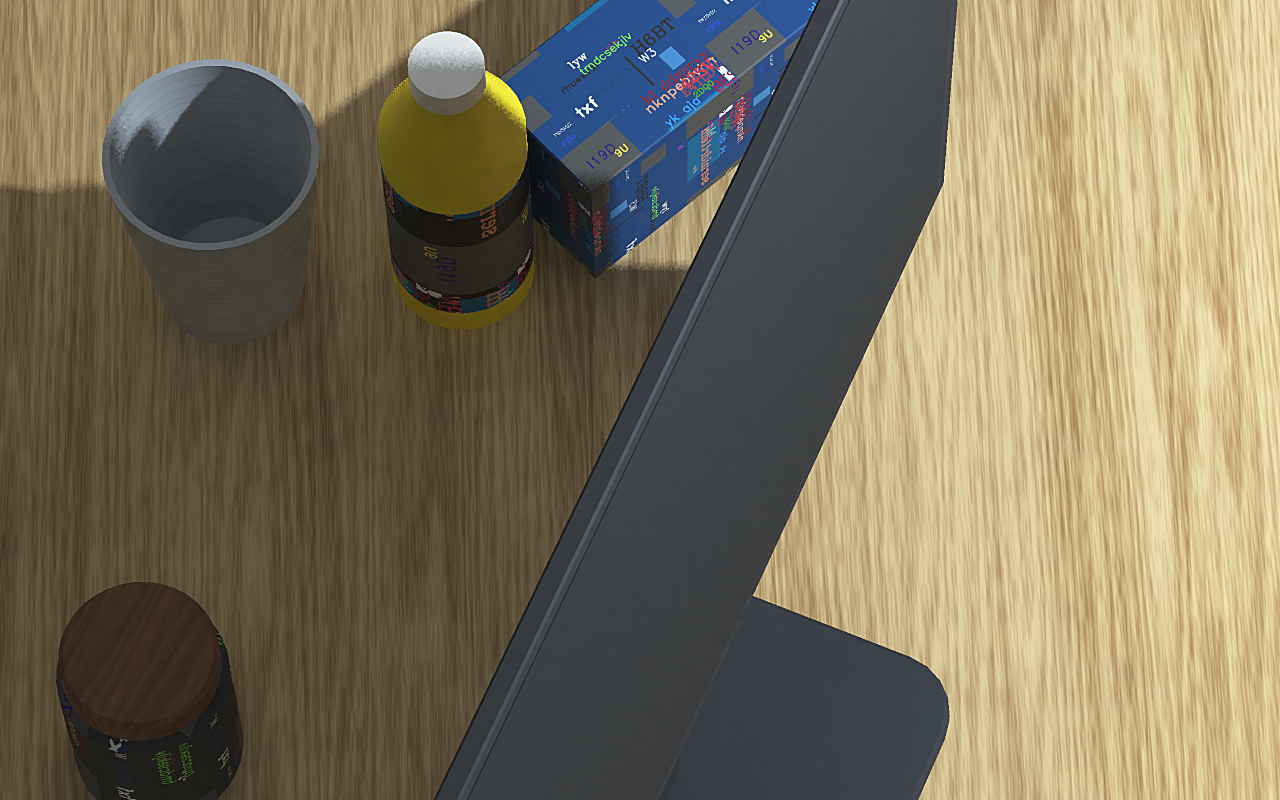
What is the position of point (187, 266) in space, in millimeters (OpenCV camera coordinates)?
(-180, -53, 2243)

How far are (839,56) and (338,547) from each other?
1.432 ft

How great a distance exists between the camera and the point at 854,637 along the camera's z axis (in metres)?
2.254

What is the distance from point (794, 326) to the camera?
2.046 m

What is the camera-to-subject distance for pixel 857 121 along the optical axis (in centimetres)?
201.5

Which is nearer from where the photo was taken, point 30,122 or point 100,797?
point 100,797

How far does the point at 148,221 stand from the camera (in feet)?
7.564

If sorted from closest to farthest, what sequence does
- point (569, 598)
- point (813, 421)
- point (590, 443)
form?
point (569, 598) < point (813, 421) < point (590, 443)

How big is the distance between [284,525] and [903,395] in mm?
259

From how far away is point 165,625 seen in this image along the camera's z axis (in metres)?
2.165

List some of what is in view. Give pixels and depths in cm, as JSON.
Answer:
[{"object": "bottle", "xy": [456, 187], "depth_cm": 222.0}]

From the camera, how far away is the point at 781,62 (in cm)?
231.3

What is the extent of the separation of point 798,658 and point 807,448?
0.369 ft

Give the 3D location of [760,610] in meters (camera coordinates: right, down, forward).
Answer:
(0.048, 0.084, 2.259)

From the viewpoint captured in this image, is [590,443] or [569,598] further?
[590,443]

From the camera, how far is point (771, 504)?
214.2 cm

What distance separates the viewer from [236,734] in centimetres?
221.5

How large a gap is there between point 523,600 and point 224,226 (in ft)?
0.692
